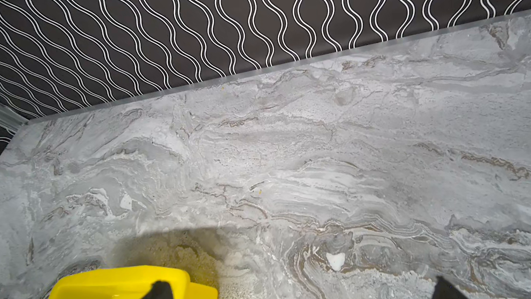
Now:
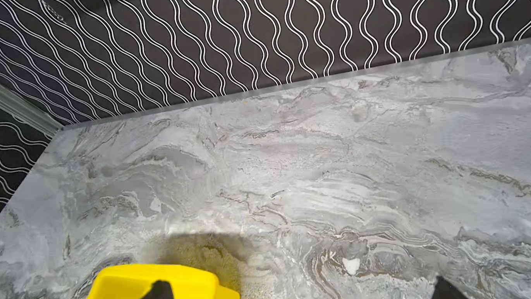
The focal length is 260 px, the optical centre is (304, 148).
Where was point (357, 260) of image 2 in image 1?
[342, 255]
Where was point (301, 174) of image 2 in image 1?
[282, 164]
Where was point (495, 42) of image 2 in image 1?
[486, 16]
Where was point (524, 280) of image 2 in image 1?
[520, 270]
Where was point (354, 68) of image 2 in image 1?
[338, 49]
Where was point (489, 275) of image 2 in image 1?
[483, 265]
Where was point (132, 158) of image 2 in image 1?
[101, 152]
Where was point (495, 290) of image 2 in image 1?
[489, 282]
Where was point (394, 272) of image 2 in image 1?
[382, 266]
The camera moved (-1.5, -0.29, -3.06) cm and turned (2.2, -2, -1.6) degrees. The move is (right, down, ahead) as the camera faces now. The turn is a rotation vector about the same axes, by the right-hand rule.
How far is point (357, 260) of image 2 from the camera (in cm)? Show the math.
Same point in image 1: (342, 255)
Lens distortion: small, but non-square pixels can throw off triangulation
Depth ≈ 31.8 cm
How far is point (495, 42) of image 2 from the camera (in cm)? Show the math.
Same point in image 1: (486, 16)
Lens distortion: small, but non-square pixels can throw off triangulation
Depth ≈ 44.8 cm
